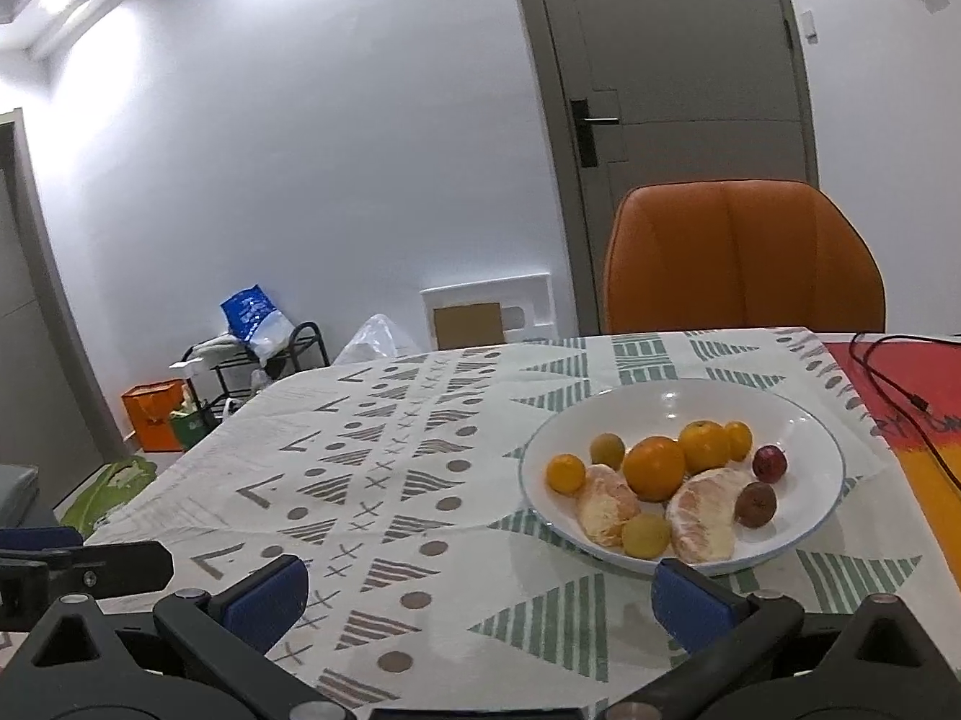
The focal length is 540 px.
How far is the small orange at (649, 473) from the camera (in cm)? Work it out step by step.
Real span ≈ 4.0 cm
Endpoints: (633, 490), (678, 445)
Span in pixels = sqrt((678 - 633)^2 + (490 - 445)^2) = 64 px
Distance from the camera = focal length * real span / span in pixels = 540 * 4.0 / 64 = 33.8 cm
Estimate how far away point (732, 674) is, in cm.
6.3
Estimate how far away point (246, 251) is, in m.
1.945
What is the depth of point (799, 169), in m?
1.357
